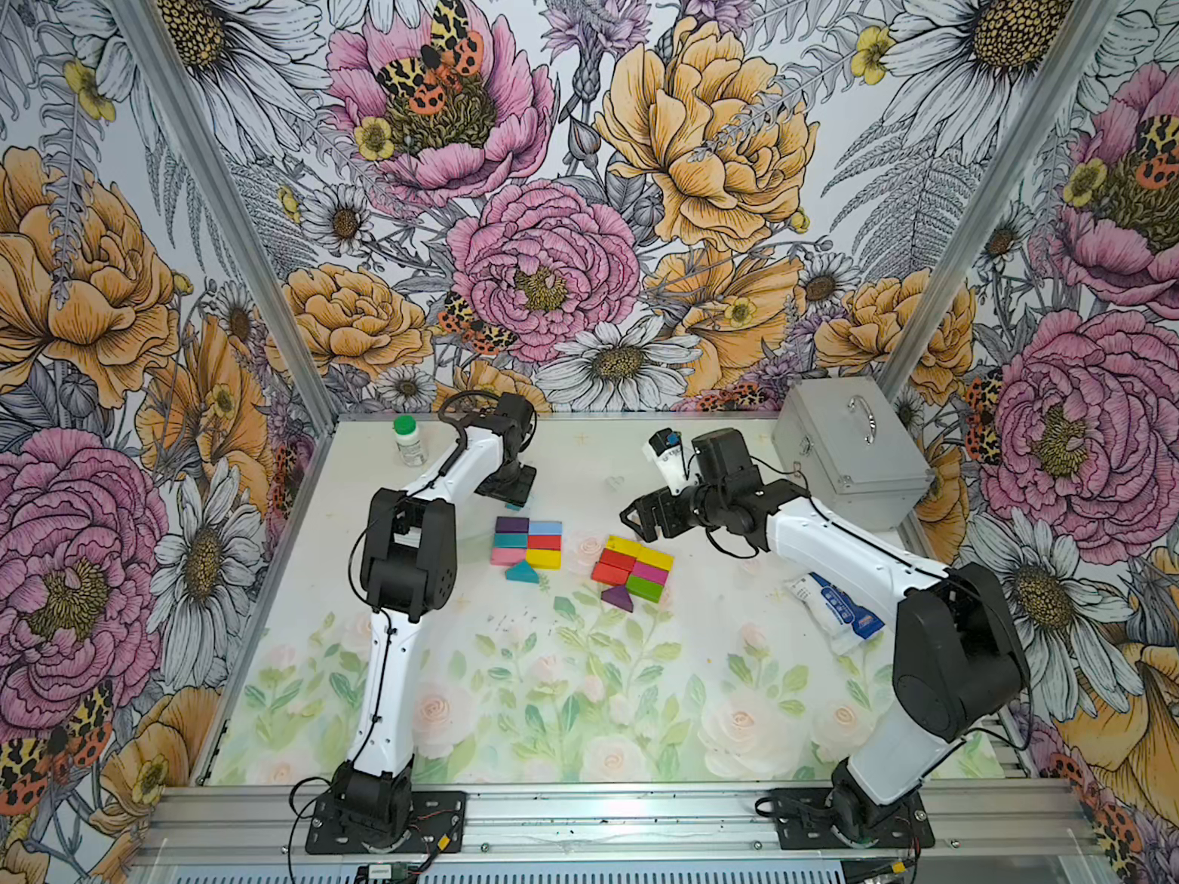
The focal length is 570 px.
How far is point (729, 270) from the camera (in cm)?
102.1
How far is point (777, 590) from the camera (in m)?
0.98
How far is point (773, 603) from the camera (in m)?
0.97
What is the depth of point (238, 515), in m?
0.96
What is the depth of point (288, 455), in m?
1.14
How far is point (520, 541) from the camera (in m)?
1.02
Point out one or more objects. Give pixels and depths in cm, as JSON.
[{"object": "teal block", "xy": [523, 572], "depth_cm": 98.0}, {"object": "magenta block", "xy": [644, 570], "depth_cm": 98.9}, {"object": "green block", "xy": [637, 586], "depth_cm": 97.8}, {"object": "purple triangle block", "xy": [617, 596], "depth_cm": 95.0}, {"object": "red block", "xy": [621, 561], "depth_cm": 100.2}, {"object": "red block", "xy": [601, 572], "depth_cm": 98.5}]
